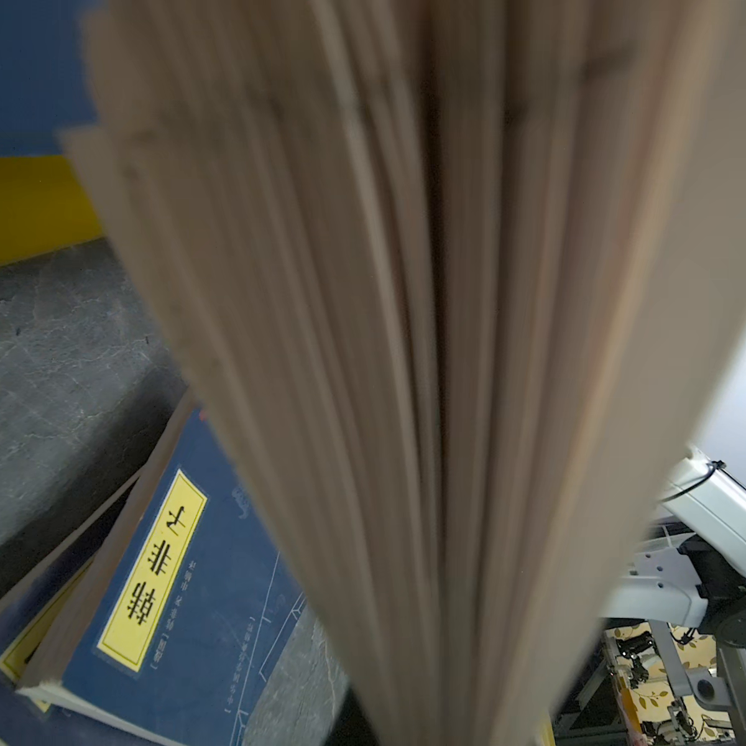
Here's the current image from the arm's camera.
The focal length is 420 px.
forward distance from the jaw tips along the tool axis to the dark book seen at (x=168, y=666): 69 mm
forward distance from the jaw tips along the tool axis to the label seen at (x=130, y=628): 68 mm
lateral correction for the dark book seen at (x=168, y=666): left
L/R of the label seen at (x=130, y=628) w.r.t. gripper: left
